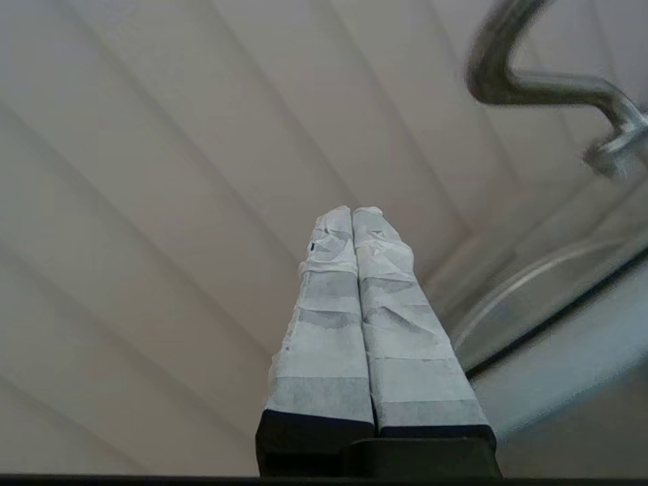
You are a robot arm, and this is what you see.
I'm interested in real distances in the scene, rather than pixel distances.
The Euclidean distance from the point at (x=210, y=347) to the point at (x=289, y=106) measures 0.214 m.
The point at (x=169, y=156) lies at roughly 0.324 m from the camera.
The point at (x=86, y=240) has a depth from the camera of 0.317 m.
Between the point at (x=210, y=347) and the point at (x=7, y=225), the one more in the foreground is the point at (x=7, y=225).
In this image, the depth of the point at (x=289, y=106) is roughly 0.349 m.
A string stretched from the point at (x=44, y=337) to the point at (x=169, y=156) would measure 0.167 m.
